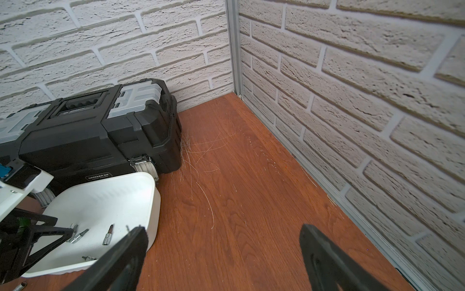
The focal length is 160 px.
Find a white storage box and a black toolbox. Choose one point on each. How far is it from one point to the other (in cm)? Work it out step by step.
White storage box: pixel (120, 200), depth ≈ 40.2 cm
Black toolbox: pixel (89, 135), depth ≈ 32.7 cm
Gap in the image plane ≈ 14.6 cm
Depth gap = 40.2 − 32.7 = 7.5 cm
Total distance = √(gap in the image plane² + depth gap²) = √(14.6² + 7.5²) = 16.4 cm
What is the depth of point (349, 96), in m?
0.28
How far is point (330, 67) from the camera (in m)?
0.29
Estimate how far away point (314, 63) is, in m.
0.32
